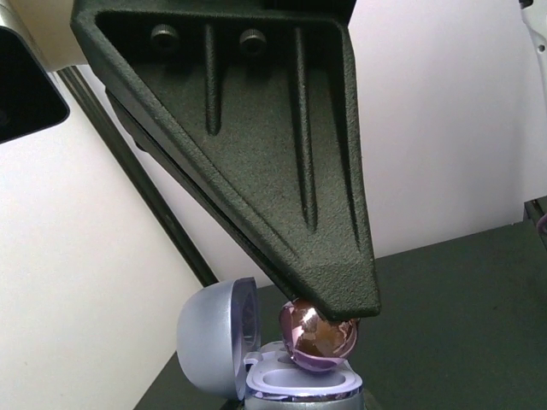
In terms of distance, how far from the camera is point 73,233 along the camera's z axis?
2.399 feet

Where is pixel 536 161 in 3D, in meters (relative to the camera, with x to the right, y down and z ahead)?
(0.436, -0.072, 0.580)

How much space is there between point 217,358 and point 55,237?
0.728 metres

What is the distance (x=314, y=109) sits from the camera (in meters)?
0.095

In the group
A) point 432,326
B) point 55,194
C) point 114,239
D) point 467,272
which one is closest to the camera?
point 432,326

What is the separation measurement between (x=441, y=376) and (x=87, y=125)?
81.2 cm

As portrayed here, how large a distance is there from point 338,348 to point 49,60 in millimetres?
120

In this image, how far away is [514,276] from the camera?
489mm

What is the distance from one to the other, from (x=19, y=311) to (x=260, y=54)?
691 millimetres

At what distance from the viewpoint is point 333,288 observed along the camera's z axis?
82 millimetres

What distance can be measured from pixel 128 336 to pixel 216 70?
77.5 centimetres

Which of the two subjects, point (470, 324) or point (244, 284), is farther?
point (470, 324)

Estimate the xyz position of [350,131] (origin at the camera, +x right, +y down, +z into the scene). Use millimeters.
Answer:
(19, -18, 92)

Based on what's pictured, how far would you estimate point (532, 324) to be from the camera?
0.410 m

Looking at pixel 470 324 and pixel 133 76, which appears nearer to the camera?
pixel 133 76

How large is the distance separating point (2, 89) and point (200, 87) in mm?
63

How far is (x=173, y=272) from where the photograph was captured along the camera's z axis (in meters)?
0.898

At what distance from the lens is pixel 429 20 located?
549mm

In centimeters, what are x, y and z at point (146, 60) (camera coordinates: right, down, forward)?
(-3.1, -3.6, 9.5)

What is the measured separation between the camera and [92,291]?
725mm

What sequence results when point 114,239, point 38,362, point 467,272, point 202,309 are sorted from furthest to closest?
point 114,239, point 38,362, point 467,272, point 202,309

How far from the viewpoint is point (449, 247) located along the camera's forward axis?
0.625 m
